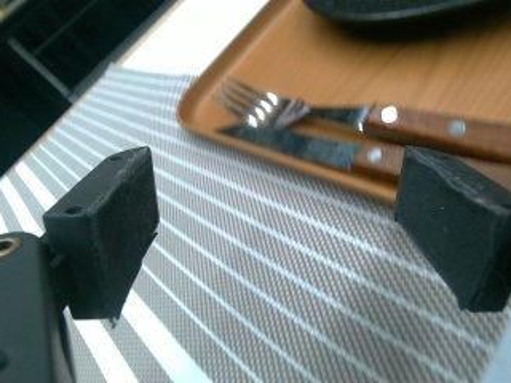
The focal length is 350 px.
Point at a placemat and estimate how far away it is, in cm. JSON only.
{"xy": [289, 291], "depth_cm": 13.9}
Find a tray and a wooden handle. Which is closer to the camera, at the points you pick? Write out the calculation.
Tray: at (503, 71), depth ≈ 14.7 cm
Wooden handle: at (499, 142), depth ≈ 11.8 cm
Compare the depths: 11.8 < 14.7
Closer: wooden handle
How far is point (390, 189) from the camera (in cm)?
13.7
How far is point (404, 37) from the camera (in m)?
0.190
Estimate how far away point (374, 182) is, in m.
0.142
